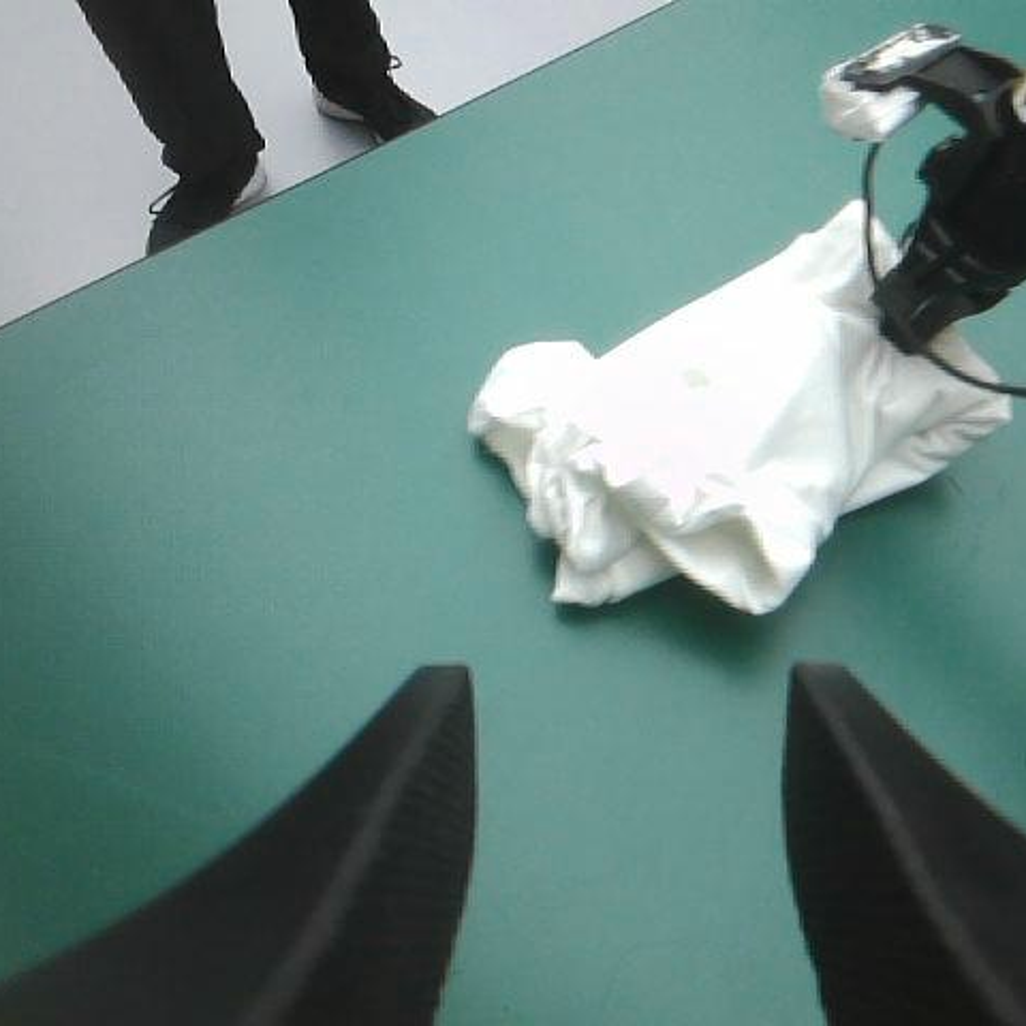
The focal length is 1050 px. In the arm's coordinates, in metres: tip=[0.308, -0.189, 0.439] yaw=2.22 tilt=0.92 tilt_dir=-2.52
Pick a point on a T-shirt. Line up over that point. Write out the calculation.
T-shirt: at (723, 428)
Where the gripper would land: (607, 1019)
Gap right in the picture ≈ 0.056 m
Gap up in the picture ≈ 0.240 m
Picture right, in the arm's axes = (cos(yaw), sin(yaw)) = (cos(2.22), sin(2.22)) = (-0.605, 0.797)
Picture up, in the arm's axes = (-sin(yaw), cos(yaw)) = (-0.797, -0.605)
Move = gap right × picture right + gap up × picture up = 0.056 × (-0.605, 0.797) + 0.240 × (-0.797, -0.605) = (-0.225, -0.101) m
Target = tip + move = (0.308, -0.189) + (-0.225, -0.101) = (0.083, -0.290) m
Distance to move = √((-0.225)² + (-0.101)²) = 0.247 m
Already lined up (within 0.02 m)? 0.247 ≥ 0.02, so no
